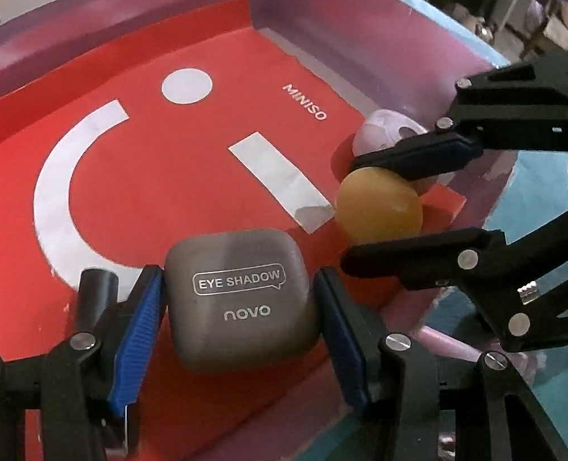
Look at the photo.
> From point [4, 353], how far is point [299, 151], in meters? A rough figure will do.
0.18
> How far into the scene is point [463, 108], counting from the camera, in meters? A rough figure will do.
0.13
> Compared to point [4, 353], how much farther from the lens is point [299, 151], in meters? A rough figure will do.
0.08
> Guess how far point [160, 12] is from the lens. Answer in meters. A rough figure will do.
0.18
